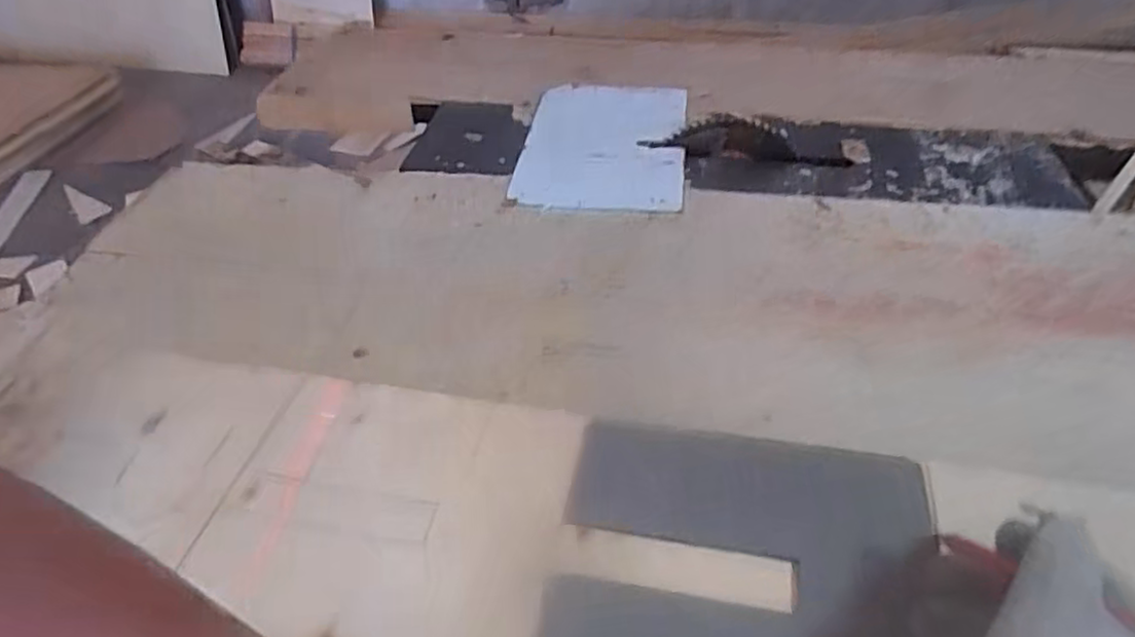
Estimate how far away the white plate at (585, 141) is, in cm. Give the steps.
Edge pixels: (518, 157), (685, 157)
True span: about 17.4 cm
Span in the image = 685 - 518 = 167 px
Focal length: about 710 px
Depth = focal length * true span / span in the image = 710 * 17.4 / 167 = 74.0 cm
